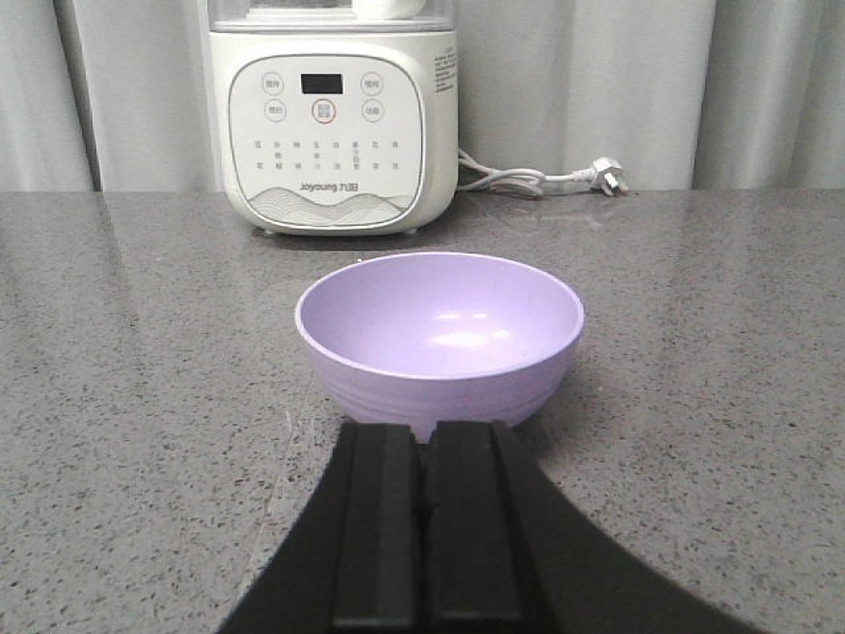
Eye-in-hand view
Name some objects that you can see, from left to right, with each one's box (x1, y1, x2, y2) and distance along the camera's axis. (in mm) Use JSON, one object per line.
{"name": "white blender", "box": [209, 0, 458, 235], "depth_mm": 482}
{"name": "purple plastic bowl", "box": [296, 252, 585, 442], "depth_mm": 344}
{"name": "white power cord", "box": [457, 149, 628, 198], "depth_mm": 658}

